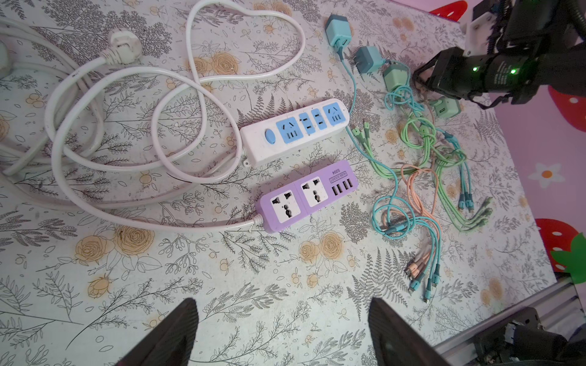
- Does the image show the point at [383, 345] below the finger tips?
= yes
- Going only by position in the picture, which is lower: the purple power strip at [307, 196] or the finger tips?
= the finger tips
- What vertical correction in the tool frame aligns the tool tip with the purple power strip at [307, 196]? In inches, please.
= 1.8 down
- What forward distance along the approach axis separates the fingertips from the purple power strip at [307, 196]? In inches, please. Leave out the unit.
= 7.7
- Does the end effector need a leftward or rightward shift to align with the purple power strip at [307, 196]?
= right
